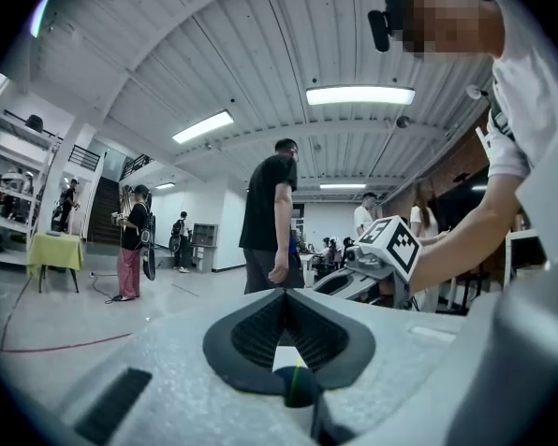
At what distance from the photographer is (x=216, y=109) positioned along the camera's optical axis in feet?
5.939

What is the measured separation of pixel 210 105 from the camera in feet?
5.602

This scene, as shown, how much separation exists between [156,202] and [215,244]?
3758mm

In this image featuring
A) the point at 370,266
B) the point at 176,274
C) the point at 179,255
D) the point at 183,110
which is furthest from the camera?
the point at 179,255

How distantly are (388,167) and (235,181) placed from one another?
4.355 m

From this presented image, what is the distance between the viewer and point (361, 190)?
4020mm

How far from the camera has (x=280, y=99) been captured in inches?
64.61

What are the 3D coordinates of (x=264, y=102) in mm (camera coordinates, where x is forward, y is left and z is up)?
(1703, 228, 1780)

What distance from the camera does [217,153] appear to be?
3.020m

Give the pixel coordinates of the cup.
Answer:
(299, 388)

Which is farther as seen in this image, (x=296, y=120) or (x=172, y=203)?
(x=172, y=203)

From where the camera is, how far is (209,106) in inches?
67.75

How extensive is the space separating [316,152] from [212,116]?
219.8 cm

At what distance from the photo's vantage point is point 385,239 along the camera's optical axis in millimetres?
145

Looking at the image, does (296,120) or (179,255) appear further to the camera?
(179,255)

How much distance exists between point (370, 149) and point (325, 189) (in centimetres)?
191.0

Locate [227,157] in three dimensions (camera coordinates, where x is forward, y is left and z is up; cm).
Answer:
(310.2, 124.8, 156.2)

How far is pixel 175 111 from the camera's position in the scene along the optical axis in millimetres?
1717
